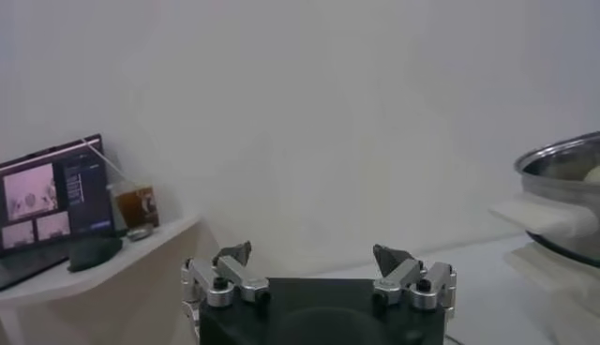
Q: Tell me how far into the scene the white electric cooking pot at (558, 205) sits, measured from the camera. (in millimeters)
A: Approx. 270 millimeters.
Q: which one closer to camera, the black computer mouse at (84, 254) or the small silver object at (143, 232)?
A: The black computer mouse.
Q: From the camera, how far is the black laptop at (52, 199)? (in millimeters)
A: Approx. 789 millimeters.
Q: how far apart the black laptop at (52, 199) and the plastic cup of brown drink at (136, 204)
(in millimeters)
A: Approx. 294 millimeters.
